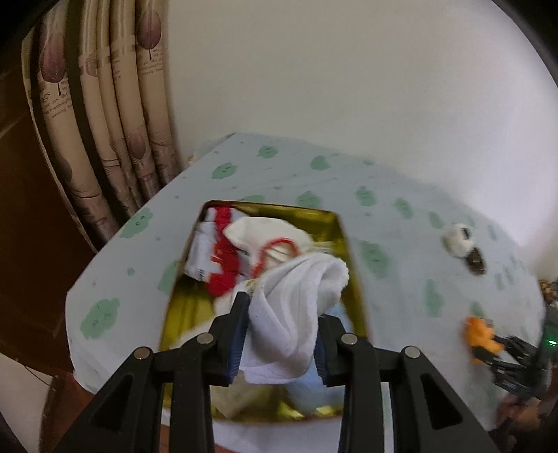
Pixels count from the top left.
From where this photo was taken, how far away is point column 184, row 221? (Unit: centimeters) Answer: ~29.7 cm
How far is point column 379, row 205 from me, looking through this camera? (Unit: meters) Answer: ~0.387 m
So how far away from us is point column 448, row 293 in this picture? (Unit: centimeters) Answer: ~26.2 cm
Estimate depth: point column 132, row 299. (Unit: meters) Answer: ~0.205 m
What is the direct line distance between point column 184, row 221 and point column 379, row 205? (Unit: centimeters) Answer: ~35.5 cm
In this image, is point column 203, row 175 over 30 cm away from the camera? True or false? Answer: True
